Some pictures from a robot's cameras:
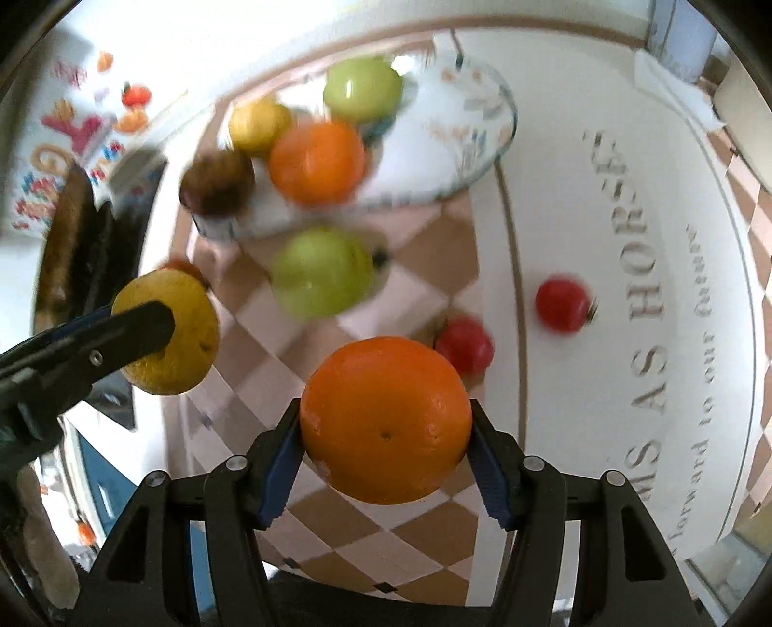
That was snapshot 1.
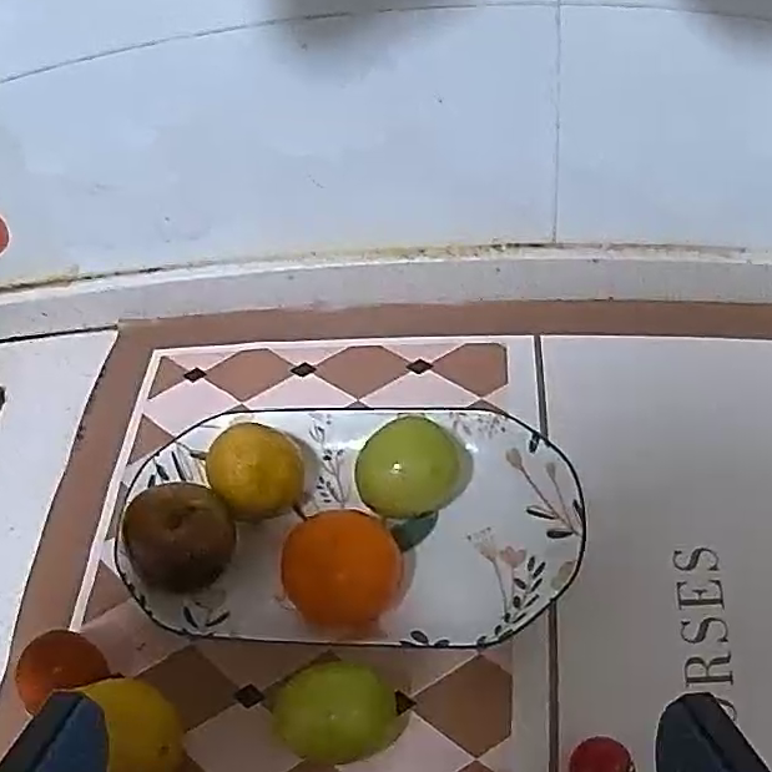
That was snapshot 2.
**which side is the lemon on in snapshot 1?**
left

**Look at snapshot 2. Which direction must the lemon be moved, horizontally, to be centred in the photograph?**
right

